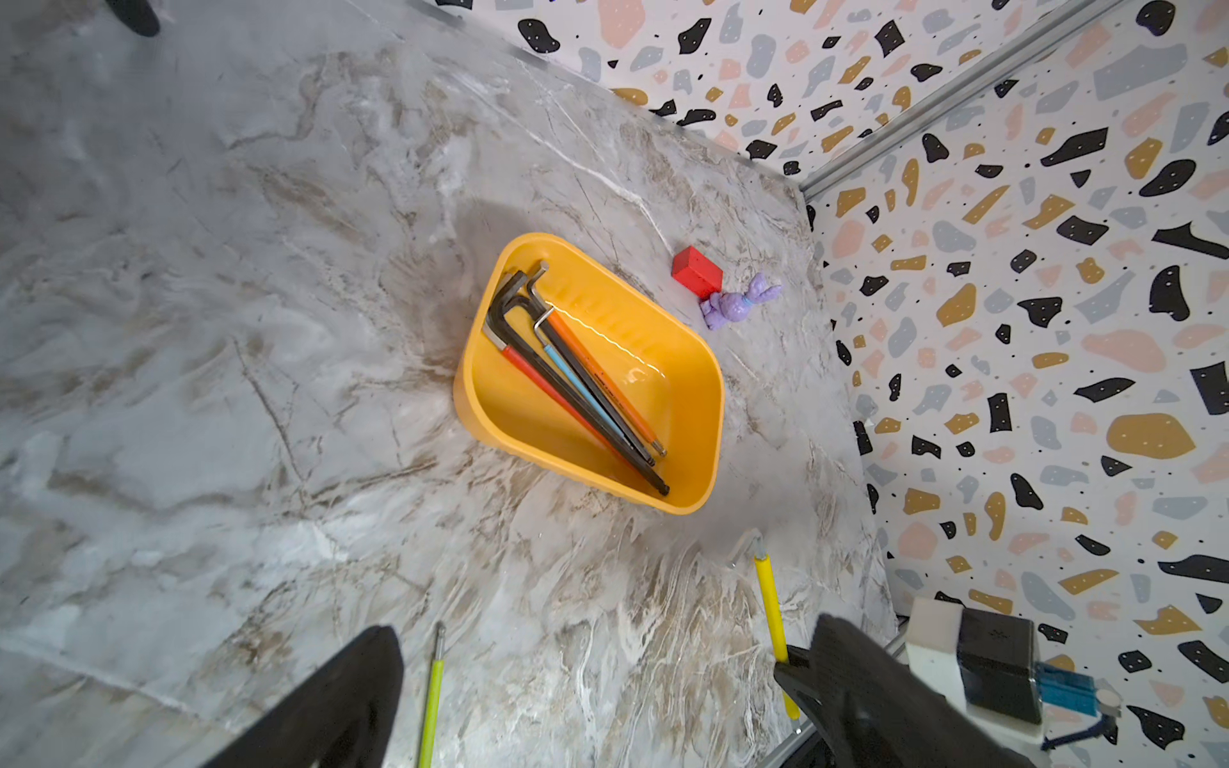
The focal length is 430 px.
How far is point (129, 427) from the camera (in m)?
0.229
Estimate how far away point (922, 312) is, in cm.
67.4
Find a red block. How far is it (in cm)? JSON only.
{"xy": [698, 273], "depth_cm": 49.1}
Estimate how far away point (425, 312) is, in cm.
33.2
